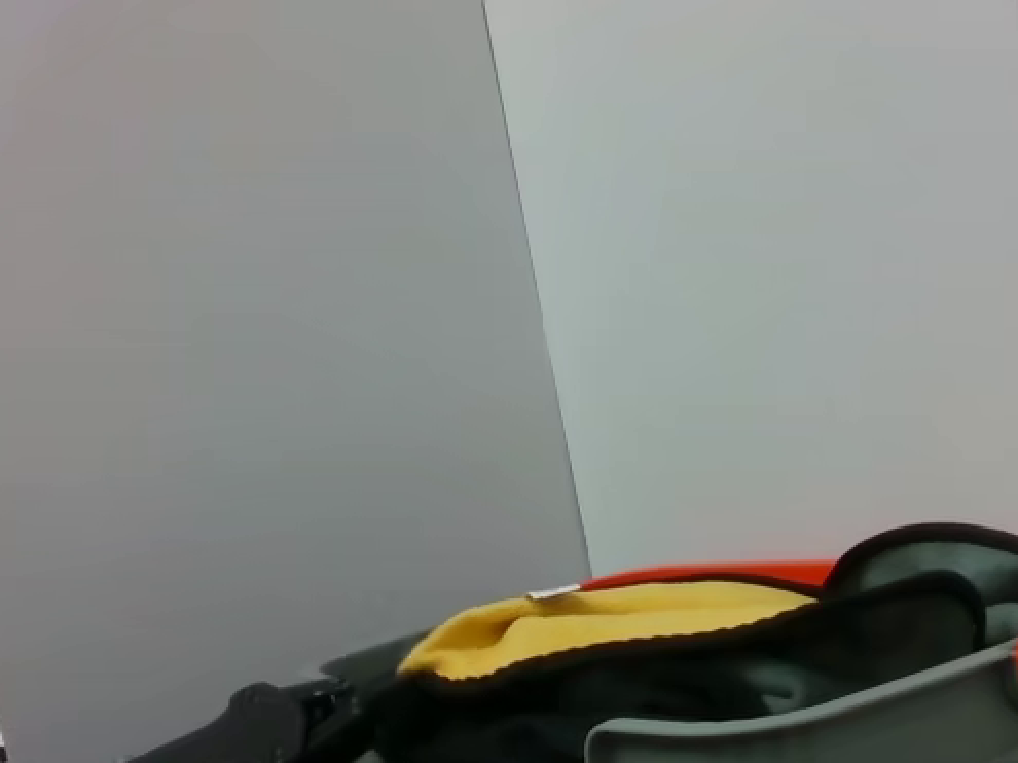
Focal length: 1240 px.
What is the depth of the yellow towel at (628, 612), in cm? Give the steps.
True span ~ 16.4 cm
Edge pixels: (411, 654), (764, 586)
Span in pixels = sqrt((764 - 411)**2 + (654 - 586)**2) = 359 px
Distance = focal length * true span / span in pixels = 1240 * 16.4 / 359 = 56.6 cm
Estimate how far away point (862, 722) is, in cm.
38.9
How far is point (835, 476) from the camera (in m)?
0.669
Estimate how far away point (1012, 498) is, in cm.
58.0
